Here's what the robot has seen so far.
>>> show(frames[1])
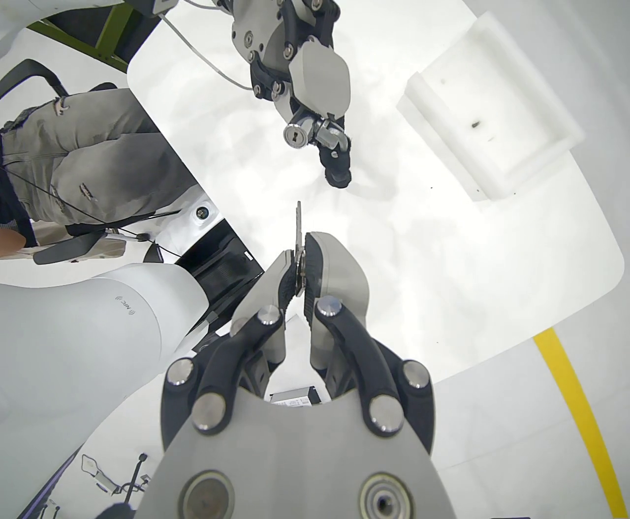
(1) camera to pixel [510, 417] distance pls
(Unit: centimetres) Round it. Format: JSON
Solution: {"result_cm": 114}
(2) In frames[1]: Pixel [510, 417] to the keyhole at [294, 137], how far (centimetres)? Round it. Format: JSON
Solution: {"result_cm": 176}
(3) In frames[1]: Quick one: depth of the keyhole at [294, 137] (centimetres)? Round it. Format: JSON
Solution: {"result_cm": 17}
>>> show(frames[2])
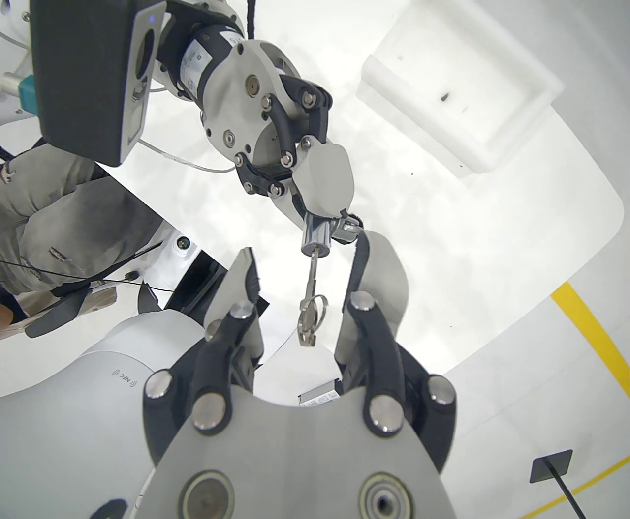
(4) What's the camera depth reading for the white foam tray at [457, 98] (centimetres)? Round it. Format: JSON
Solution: {"result_cm": 35}
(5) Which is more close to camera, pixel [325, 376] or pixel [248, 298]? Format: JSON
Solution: {"result": "pixel [248, 298]"}
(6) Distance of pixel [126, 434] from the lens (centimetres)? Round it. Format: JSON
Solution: {"result_cm": 29}
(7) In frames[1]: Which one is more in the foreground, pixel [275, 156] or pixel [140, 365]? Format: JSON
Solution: {"result": "pixel [140, 365]"}
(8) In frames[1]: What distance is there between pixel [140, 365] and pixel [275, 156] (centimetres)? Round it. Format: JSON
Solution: {"result_cm": 44}
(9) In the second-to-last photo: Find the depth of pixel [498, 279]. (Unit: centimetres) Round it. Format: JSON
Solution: {"result_cm": 44}
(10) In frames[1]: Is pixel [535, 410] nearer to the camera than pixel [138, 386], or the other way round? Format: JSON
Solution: {"result": "pixel [138, 386]"}
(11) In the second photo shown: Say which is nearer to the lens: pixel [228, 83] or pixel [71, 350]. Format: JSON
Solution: {"result": "pixel [228, 83]"}
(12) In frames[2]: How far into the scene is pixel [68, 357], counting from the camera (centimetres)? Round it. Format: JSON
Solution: {"result_cm": 153}
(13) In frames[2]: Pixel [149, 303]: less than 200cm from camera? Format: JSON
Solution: {"result": true}
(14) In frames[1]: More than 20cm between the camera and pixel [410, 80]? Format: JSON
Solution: {"result": true}
